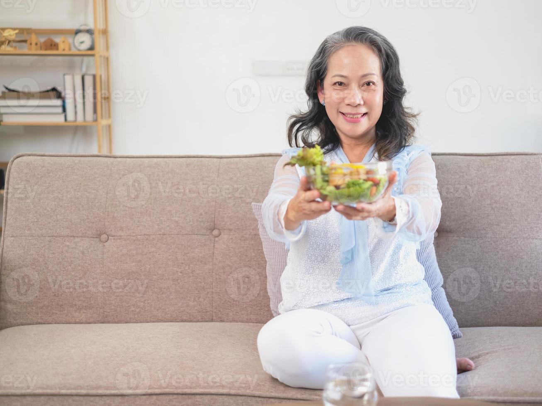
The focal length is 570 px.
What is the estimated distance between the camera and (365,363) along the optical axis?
1.28 metres

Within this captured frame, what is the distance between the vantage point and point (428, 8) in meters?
3.51

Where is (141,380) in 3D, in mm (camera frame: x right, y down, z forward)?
(-295, 405, 1291)

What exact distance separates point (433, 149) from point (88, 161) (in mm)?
2458

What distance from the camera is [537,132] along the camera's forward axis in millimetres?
3578

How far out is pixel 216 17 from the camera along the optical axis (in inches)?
140

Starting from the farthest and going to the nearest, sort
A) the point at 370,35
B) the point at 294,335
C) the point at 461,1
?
the point at 461,1, the point at 370,35, the point at 294,335

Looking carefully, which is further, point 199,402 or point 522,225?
point 522,225

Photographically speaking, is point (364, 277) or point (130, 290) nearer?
point (364, 277)

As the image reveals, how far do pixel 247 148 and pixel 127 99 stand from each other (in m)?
0.85

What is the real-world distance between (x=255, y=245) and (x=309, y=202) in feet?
1.83

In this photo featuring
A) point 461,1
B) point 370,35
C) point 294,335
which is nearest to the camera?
point 294,335

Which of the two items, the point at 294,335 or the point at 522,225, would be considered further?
the point at 522,225

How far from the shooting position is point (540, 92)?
356cm

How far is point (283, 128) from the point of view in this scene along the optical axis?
366 centimetres

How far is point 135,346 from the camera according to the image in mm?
1426

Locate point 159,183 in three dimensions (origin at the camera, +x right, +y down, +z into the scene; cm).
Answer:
(-35, -6, 176)

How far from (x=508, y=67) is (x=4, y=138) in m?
3.25

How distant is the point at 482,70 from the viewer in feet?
11.7

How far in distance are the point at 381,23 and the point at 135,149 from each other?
177cm

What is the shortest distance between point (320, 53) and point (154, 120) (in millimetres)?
2225

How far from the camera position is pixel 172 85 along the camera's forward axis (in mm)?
3630

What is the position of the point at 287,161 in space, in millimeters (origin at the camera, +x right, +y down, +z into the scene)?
(47, -117, 1592)
